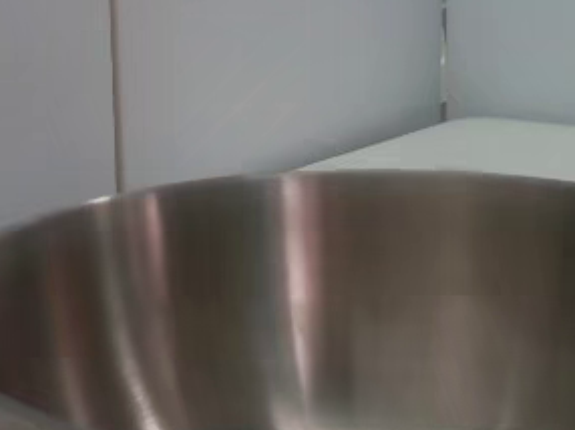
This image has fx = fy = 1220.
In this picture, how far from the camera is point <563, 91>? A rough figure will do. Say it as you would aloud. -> Ninety-five centimetres.
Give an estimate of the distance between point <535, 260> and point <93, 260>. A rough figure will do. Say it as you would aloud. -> Thirteen centimetres.
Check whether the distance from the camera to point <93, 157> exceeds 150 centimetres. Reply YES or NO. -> NO.
